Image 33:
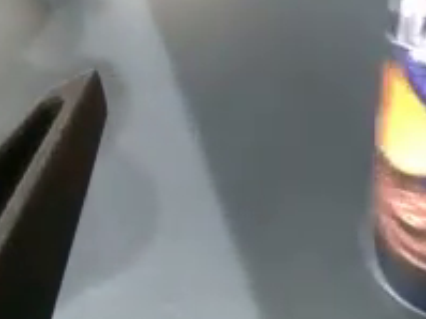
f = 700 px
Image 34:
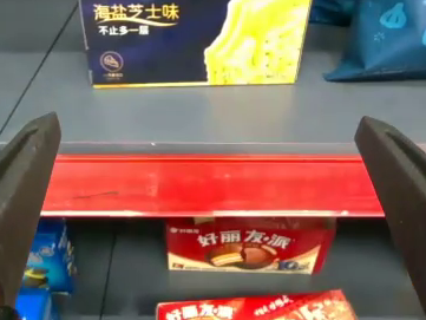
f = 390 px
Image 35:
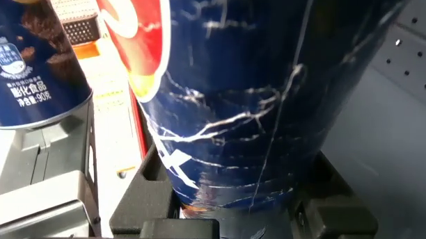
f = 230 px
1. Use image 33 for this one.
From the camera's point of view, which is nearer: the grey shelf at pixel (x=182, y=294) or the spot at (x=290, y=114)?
The grey shelf at pixel (x=182, y=294).
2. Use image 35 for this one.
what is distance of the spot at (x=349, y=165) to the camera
8.3 inches.
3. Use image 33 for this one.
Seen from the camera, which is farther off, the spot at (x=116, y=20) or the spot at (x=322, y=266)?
The spot at (x=116, y=20).
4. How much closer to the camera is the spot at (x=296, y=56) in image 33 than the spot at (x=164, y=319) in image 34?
6.0 inches.
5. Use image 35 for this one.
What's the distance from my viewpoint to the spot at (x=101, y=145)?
17.1 inches.
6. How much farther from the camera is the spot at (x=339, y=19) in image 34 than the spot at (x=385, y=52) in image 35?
4.1 inches.
